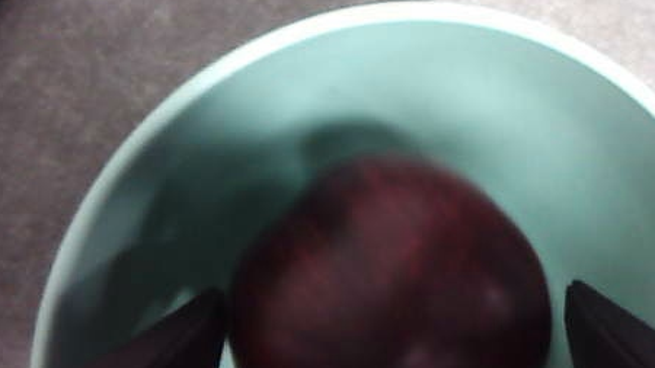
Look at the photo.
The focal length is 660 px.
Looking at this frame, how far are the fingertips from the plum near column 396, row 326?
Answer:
2.5 cm
